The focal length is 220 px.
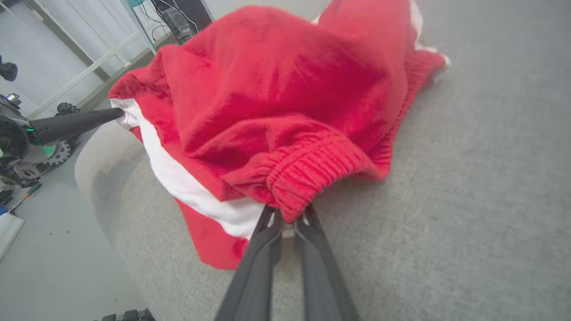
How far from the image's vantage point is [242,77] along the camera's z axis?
0.109 m

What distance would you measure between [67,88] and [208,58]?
8.223 feet

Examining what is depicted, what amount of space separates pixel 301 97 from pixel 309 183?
0.150 ft

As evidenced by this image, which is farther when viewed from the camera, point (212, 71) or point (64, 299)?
point (64, 299)

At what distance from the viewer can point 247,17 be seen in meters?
0.110

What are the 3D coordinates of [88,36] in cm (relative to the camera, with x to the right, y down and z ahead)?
(-168.6, -121.0, 178.4)

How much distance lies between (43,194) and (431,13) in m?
1.900

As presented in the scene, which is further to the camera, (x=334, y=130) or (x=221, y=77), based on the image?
(x=221, y=77)

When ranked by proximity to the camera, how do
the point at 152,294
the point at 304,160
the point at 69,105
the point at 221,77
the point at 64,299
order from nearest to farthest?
the point at 304,160, the point at 221,77, the point at 152,294, the point at 64,299, the point at 69,105

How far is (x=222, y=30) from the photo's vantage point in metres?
0.123

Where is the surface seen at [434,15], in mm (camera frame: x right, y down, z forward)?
(159, -175, 227)

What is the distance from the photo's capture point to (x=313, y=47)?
9.7 cm

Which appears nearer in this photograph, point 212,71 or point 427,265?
point 427,265

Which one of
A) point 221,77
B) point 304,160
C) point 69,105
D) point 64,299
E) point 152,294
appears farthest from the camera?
point 69,105

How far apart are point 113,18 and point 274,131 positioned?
8.872 ft

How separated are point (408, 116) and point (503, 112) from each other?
0.054 m

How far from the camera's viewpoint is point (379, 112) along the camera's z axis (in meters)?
0.110

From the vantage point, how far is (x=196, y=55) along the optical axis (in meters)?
0.148

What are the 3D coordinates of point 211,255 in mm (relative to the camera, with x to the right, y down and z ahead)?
(-49, 50, 143)

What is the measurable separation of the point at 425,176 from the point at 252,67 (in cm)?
11.4

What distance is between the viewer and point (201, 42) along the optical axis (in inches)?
5.63

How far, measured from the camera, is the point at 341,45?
0.309 ft

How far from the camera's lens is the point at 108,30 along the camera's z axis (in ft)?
6.104
